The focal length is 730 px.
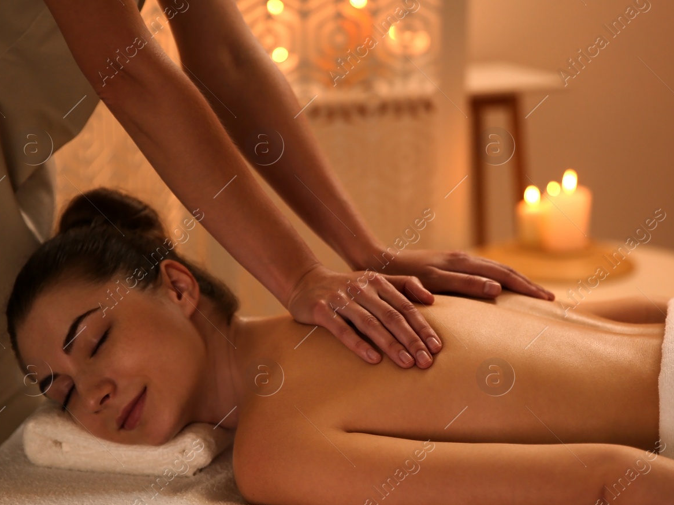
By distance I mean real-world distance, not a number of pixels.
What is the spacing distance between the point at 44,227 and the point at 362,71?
4.36 feet

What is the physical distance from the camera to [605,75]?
3.05 metres

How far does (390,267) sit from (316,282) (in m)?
0.22

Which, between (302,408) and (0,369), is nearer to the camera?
(302,408)

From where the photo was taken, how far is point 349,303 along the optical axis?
1.04m

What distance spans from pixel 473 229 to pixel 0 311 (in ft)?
6.80

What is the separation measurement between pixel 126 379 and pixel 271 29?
4.91 feet

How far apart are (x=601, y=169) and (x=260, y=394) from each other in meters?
2.49

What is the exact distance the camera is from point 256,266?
43.0 inches

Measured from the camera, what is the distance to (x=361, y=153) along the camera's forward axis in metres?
2.44

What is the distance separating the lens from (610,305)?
4.32 ft

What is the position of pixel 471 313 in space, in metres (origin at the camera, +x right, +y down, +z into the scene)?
(0.20, 0.09, 1.10)

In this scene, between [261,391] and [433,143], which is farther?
[433,143]

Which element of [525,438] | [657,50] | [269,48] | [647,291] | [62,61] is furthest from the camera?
[657,50]

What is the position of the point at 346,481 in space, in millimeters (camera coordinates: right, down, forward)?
(12, 283, 900)

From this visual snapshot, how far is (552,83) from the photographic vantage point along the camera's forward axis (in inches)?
104

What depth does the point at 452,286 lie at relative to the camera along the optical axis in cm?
121

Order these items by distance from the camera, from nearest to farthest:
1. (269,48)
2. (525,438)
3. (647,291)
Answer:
(525,438) → (647,291) → (269,48)

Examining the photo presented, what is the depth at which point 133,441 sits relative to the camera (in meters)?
1.08

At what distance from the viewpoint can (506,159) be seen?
304 cm

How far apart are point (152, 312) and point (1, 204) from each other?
0.30 m

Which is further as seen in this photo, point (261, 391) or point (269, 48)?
point (269, 48)

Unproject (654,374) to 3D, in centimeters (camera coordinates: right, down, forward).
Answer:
(42, 16, 95)
